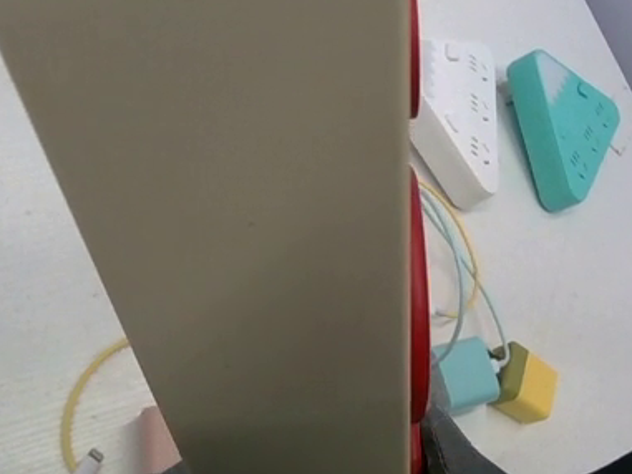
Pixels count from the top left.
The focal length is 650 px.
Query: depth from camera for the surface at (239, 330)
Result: 7.0 cm
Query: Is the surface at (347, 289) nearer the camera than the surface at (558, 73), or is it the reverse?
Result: the surface at (347, 289)
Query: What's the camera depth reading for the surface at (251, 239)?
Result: 6.3 cm
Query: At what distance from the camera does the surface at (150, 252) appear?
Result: 6.4 cm
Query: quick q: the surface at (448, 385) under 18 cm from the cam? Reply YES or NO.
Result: NO
